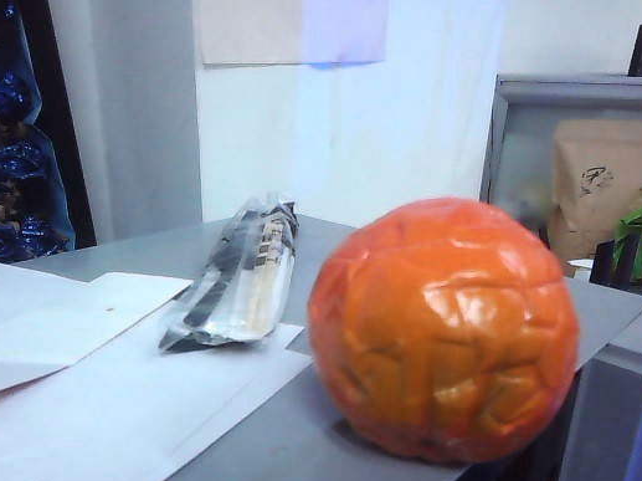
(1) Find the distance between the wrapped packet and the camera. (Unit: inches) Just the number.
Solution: 12
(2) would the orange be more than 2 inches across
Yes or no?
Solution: Yes.
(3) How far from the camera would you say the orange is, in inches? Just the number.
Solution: 5
